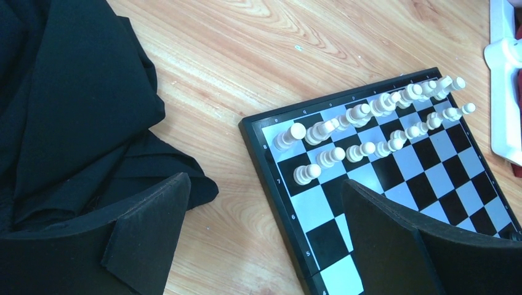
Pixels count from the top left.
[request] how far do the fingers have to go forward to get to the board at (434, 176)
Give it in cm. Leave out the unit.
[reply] 8.2
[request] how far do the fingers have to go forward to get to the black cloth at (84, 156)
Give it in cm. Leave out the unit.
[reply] 1.9
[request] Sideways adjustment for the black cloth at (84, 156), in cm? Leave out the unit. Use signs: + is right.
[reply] -11.3
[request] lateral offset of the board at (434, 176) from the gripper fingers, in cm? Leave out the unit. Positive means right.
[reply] +18.1
